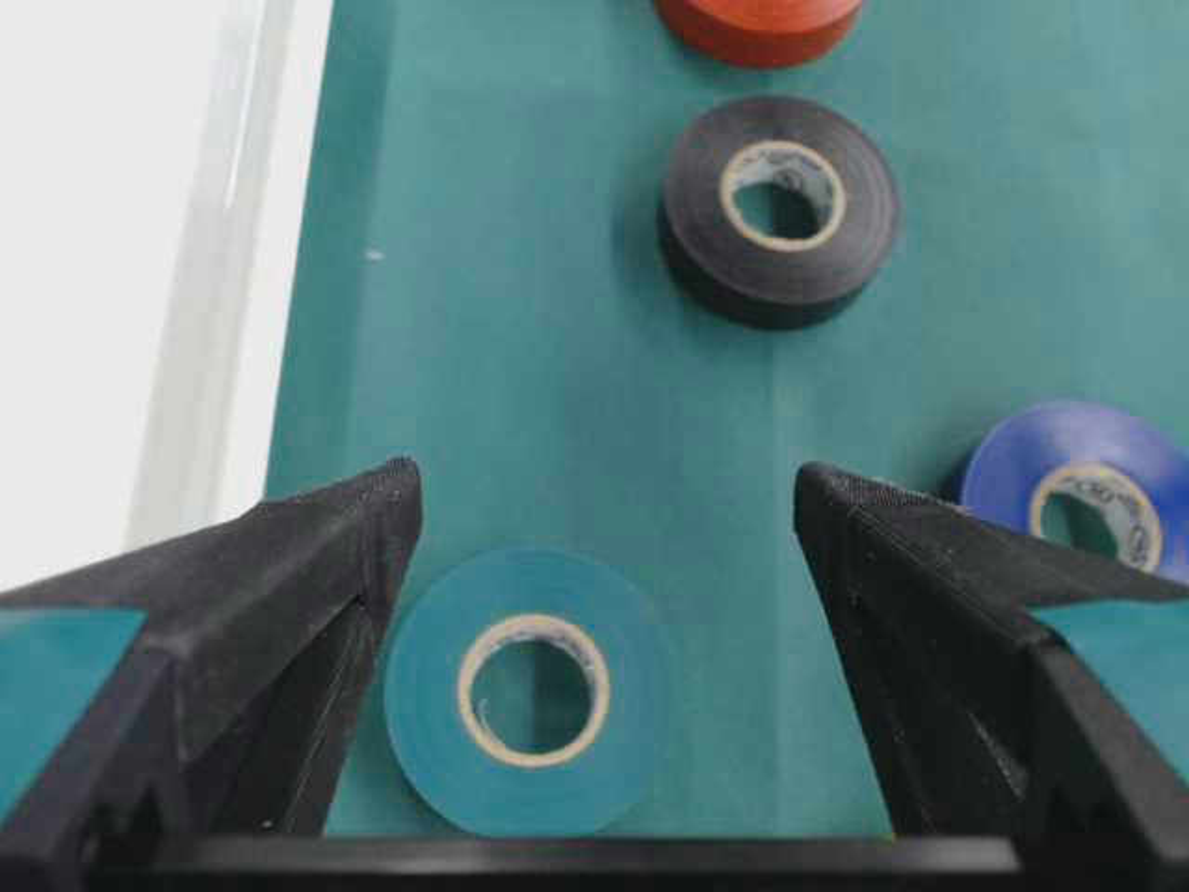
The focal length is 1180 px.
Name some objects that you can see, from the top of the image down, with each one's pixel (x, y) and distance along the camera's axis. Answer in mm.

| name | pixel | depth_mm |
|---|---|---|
| black tape roll | [745, 275] | 338 |
| blue tape roll | [1104, 458] | 328 |
| blue tape roll | [584, 606] | 301 |

